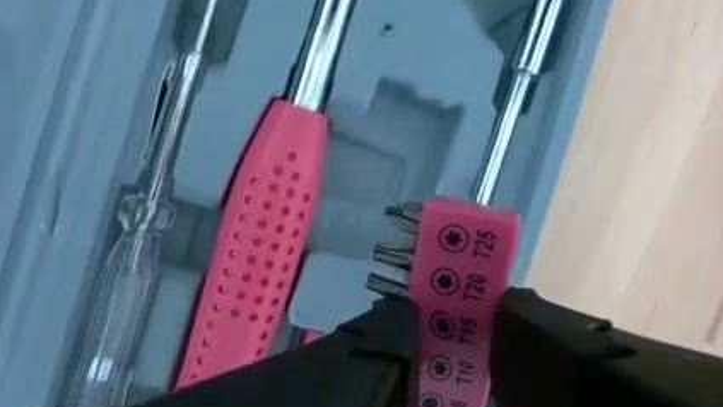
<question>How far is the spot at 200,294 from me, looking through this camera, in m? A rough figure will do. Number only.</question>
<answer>0.15</answer>
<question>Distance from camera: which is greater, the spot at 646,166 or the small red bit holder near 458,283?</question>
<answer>spot at 646,166</answer>
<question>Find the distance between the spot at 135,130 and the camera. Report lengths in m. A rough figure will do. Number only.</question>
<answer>0.14</answer>
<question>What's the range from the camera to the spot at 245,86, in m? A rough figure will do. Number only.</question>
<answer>0.15</answer>
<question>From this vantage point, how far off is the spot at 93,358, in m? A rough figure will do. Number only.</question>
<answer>0.14</answer>
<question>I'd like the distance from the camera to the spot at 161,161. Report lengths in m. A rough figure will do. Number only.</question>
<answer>0.15</answer>
